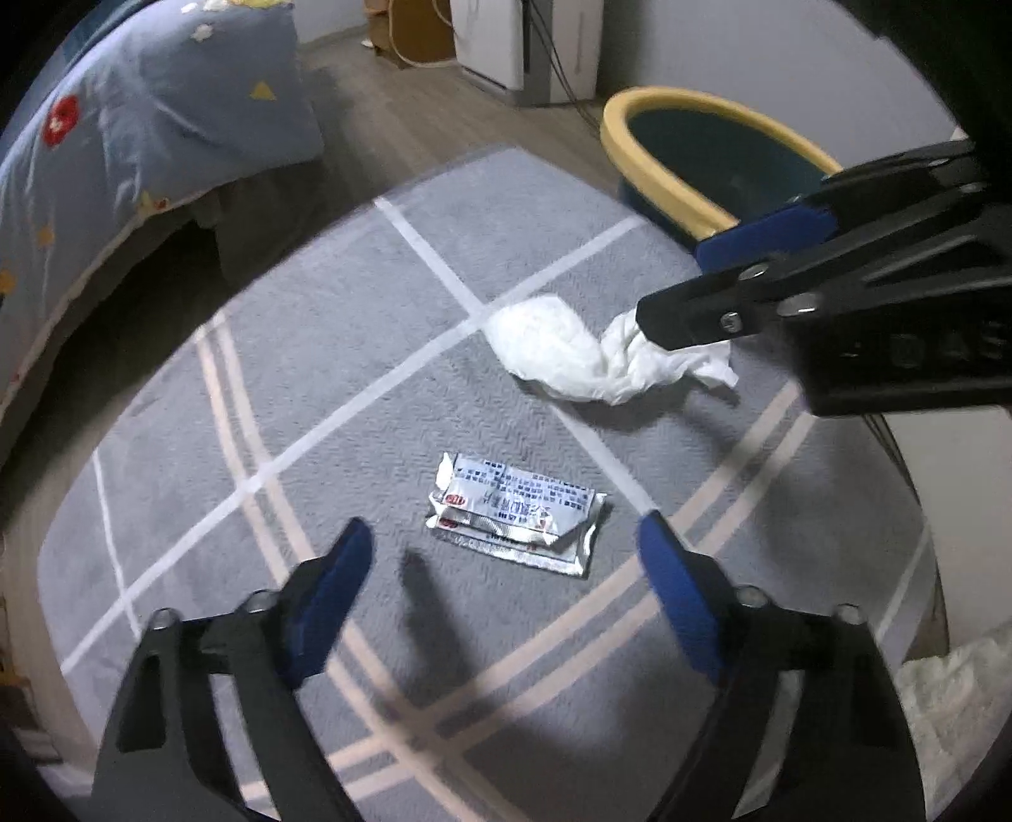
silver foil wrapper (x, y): column 519, row 513
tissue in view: yes
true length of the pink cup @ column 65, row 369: not in this picture
